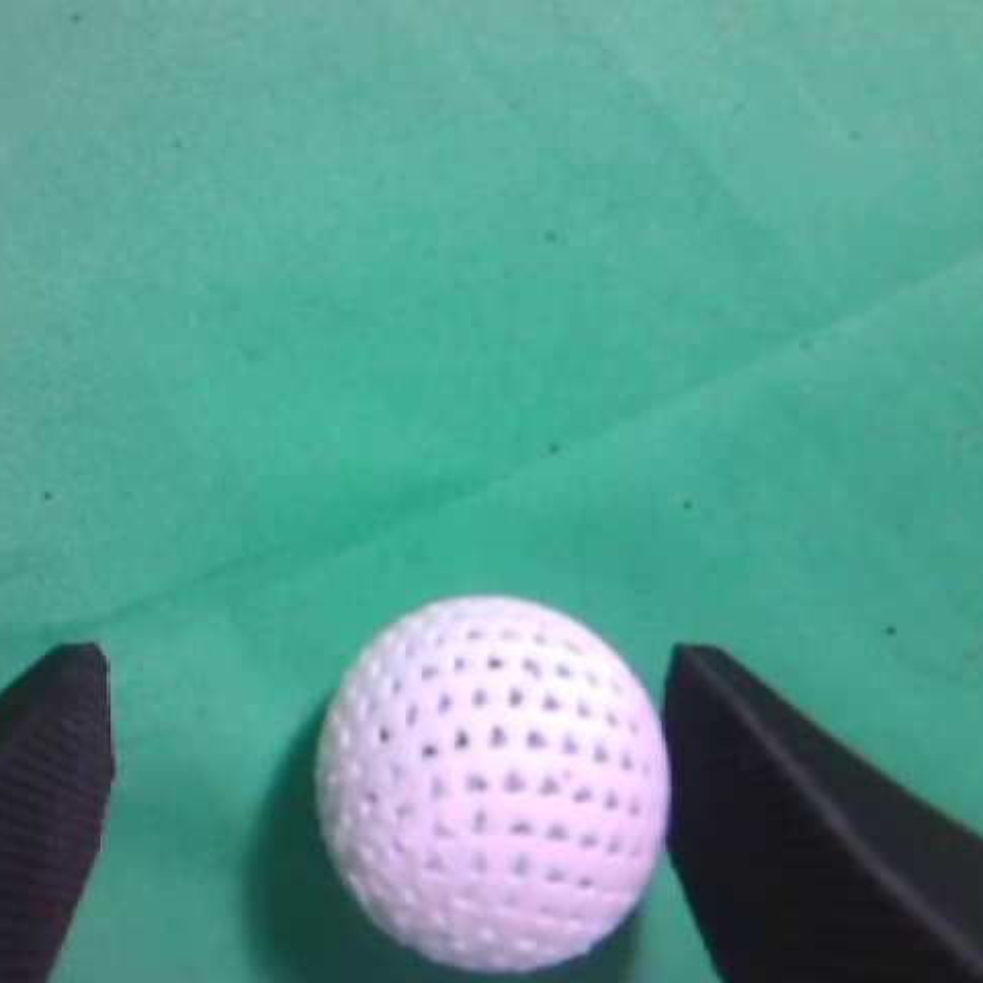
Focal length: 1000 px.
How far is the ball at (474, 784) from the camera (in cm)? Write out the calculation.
Real span ≈ 3.8 cm
Endpoints: (316, 784), (670, 784)
Apparent span = 670 - 316 = 354 px
Depth = focal length × real span / apparent span = 1000 × 3.8 / 354 = 10.7 cm
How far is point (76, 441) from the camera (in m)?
0.141
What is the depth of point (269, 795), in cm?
14.2
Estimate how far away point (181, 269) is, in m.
0.140
